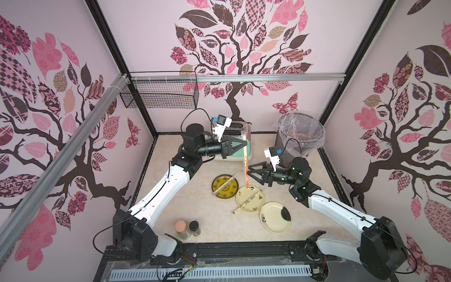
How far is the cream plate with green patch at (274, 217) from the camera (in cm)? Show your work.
Edge pixels: (259, 217), (290, 217)
True size: about 15.4 cm
Size in pixels = 290 - 259 = 31 px
Focal length: about 170 px
Depth = focal length * true size / size in pixels = 170 * 15.4 / 31 = 84.5 cm
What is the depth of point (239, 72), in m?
0.95
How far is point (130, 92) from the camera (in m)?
0.97
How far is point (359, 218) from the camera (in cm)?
46.3
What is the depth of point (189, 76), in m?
0.93
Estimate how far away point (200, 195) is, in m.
0.94
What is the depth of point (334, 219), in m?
0.52
